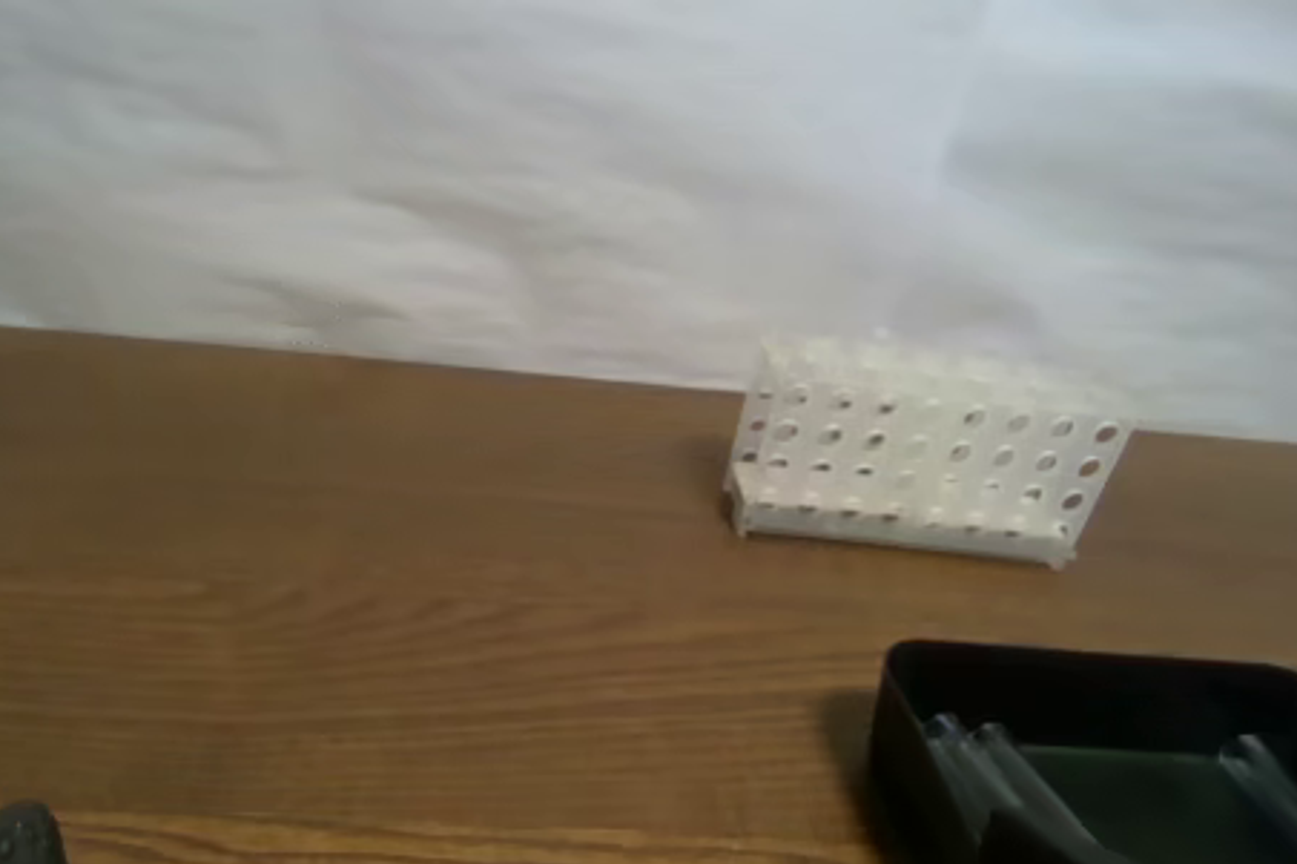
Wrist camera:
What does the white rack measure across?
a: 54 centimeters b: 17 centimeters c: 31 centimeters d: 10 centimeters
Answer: d
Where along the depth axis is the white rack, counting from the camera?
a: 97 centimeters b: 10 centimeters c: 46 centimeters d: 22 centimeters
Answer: c
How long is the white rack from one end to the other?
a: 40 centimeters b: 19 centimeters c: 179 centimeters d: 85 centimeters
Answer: b
